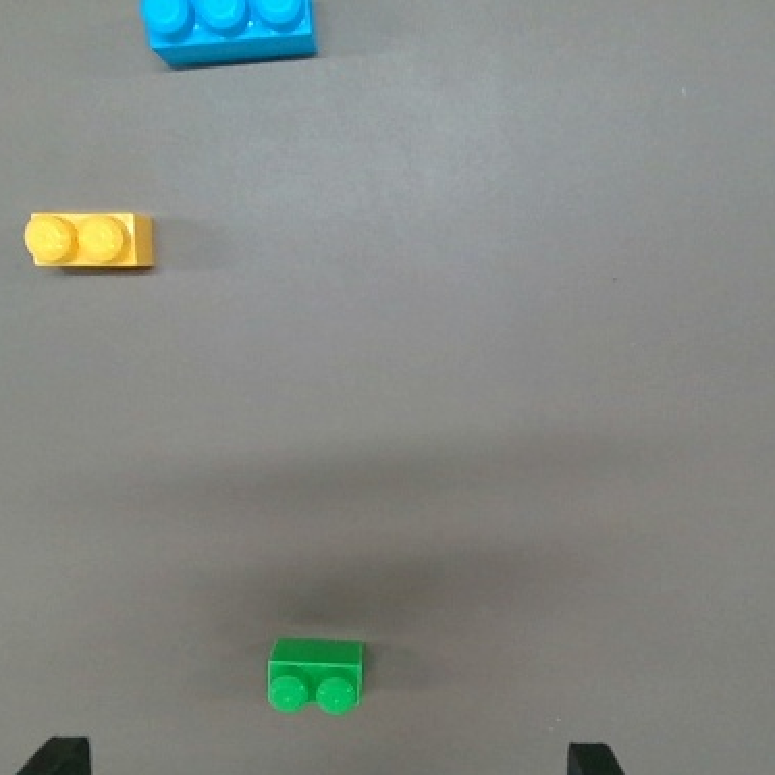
Operator: Horizontal position check: is the yellow block at pixel (61, 237) right or left of the blue brick at pixel (223, 19) in the image?
Robot: left
Operator: The small green two-stud brick at pixel (321, 672) is the target. Which way does the yellow block at pixel (61, 237) have to move in the image to reach it, right or left?
Robot: right
Operator: In screen terms, is the small green two-stud brick at pixel (321, 672) up or down from the yellow block at pixel (61, 237)?
Robot: down
Operator: To reach the yellow block at pixel (61, 237), which vertical direction in the picture must the blue brick at pixel (223, 19) travel?
Robot: down
